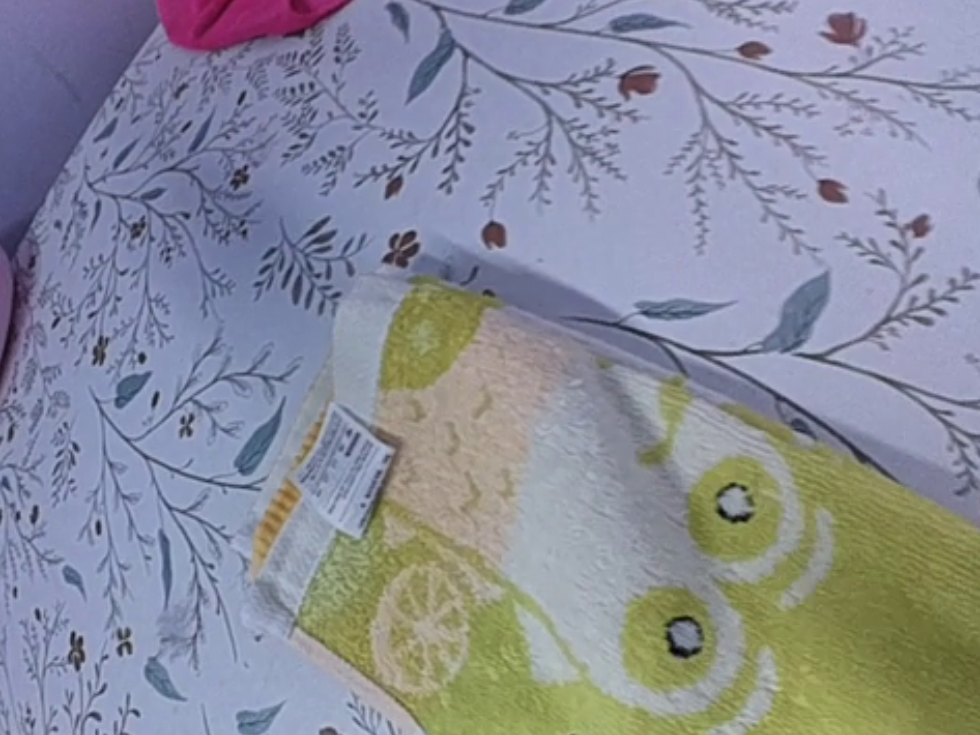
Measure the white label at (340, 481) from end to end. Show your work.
True size ≈ 2.9 cm
Edge pixels: (323, 515), (366, 430)
Size in pixels = √((366 − 323)² + (515 − 430)²) = 95 px
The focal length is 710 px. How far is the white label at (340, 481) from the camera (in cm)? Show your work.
Depth = focal length × true size / size in pixels = 710 × 2.9 / 95 = 21.7 cm
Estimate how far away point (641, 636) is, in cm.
15.1
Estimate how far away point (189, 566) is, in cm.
27.4
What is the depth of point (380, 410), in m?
0.21
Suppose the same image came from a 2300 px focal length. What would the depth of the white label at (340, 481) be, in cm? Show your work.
Depth = focal length × true size / size in pixels = 2300 × 2.9 / 95 = 70.2 cm
